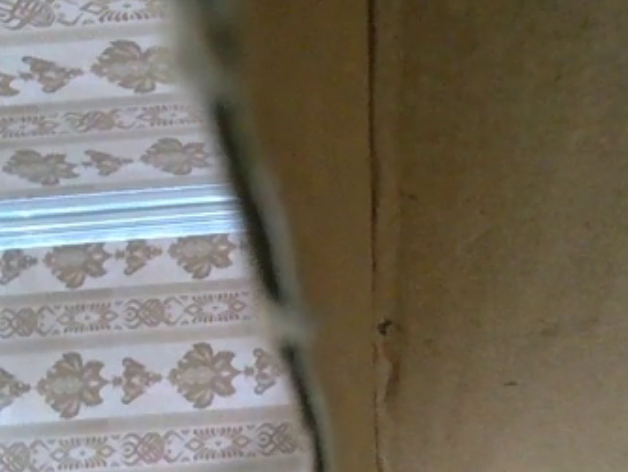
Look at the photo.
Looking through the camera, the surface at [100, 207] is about 80.3 cm away.
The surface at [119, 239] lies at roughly 82.1 cm from the camera.
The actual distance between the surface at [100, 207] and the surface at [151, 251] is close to 6.9 cm.
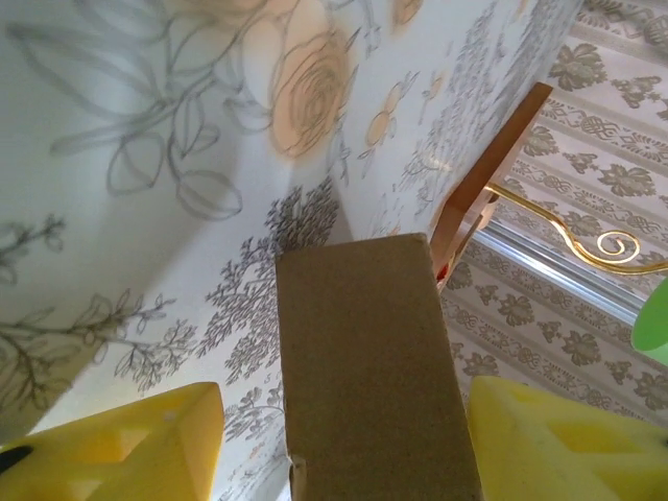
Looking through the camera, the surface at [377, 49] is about 9.8 cm away.
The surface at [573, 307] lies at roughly 79.6 cm from the camera.
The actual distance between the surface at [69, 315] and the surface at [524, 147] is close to 68.0 cm.
